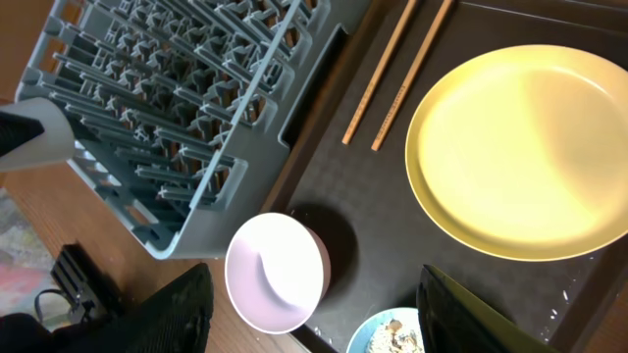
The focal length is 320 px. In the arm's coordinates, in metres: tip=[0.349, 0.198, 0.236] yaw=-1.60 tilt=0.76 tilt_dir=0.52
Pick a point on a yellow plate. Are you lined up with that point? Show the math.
Yellow plate: pixel (517, 141)
Where the gripper would land if lowered straight down: (423, 255)
Gap right in the image ≈ 0.087 m
Gap up in the image ≈ 0.101 m
Image right, in the arm's axes = (cos(yaw), sin(yaw)) = (cos(-1.60), sin(-1.60)) = (-0.029, -1.000)
Image up, in the arm's axes = (-sin(yaw), cos(yaw)) = (1.000, -0.029)
Move = gap right × image right + gap up × image up = 0.087 × (-0.029, -1.000) + 0.101 × (1.000, -0.029) = (0.098, -0.090) m
New position = tip + move = (0.349, 0.198) + (0.098, -0.090) = (0.447, 0.108) m
Length of the move = √(0.098² + (-0.090)²) = 0.133 m
Lined up (within 0.02 m)? 0.133 ≥ 0.02, so no
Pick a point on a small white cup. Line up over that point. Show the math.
Small white cup: pixel (278, 268)
Where the gripper would land if lowered straight down: (423, 255)
Gap right in the image ≈ -0.162 m
Gap up in the image ≈ -0.018 m
Image right, in the arm's axes = (cos(yaw), sin(yaw)) = (cos(-1.60), sin(-1.60)) = (-0.029, -1.000)
Image up, in the arm's axes = (-sin(yaw), cos(yaw)) = (1.000, -0.029)
Move = gap right × image right + gap up × image up = -0.162 × (-0.029, -1.000) + (-0.018) × (1.000, -0.029) = (-0.013, 0.163) m
New position = tip + move = (0.349, 0.198) + (-0.013, 0.163) = (0.336, 0.361) m
Length of the move = √((-0.013)² + 0.163²) = 0.164 m
Lined up before the move (within 0.02 m)? 0.164 ≥ 0.02, so no
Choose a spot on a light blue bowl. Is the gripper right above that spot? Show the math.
Light blue bowl: pixel (404, 314)
Where the gripper would land if lowered straight down: (423, 255)
Gap right in the image ≈ -0.016 m
Gap up in the image ≈ -0.049 m
Image right, in the arm's axes = (cos(yaw), sin(yaw)) = (cos(-1.60), sin(-1.60)) = (-0.029, -1.000)
Image up, in the arm's axes = (-sin(yaw), cos(yaw)) = (1.000, -0.029)
Move = gap right × image right + gap up × image up = -0.016 × (-0.029, -1.000) + (-0.049) × (1.000, -0.029) = (-0.049, 0.017) m
New position = tip + move = (0.349, 0.198) + (-0.049, 0.017) = (0.300, 0.215) m
Length of the move = √((-0.049)² + 0.017²) = 0.052 m
Lined up (within 0.02 m)? 0.052 ≥ 0.02, so no
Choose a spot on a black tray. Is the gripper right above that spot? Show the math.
Black tray: pixel (354, 202)
Where the gripper would land if lowered straight down: (423, 255)
Gap right in the image ≈ -0.068 m
Gap up in the image ≈ 0.054 m
Image right, in the arm's axes = (cos(yaw), sin(yaw)) = (cos(-1.60), sin(-1.60)) = (-0.029, -1.000)
Image up, in the arm's axes = (-sin(yaw), cos(yaw)) = (1.000, -0.029)
Move = gap right × image right + gap up × image up = -0.068 × (-0.029, -1.000) + 0.054 × (1.000, -0.029) = (0.056, 0.066) m
New position = tip + move = (0.349, 0.198) + (0.056, 0.066) = (0.405, 0.264) m
Length of the move = √(0.056² + 0.066²) = 0.087 m
Lined up (within 0.02 m)? 0.087 ≥ 0.02, so no
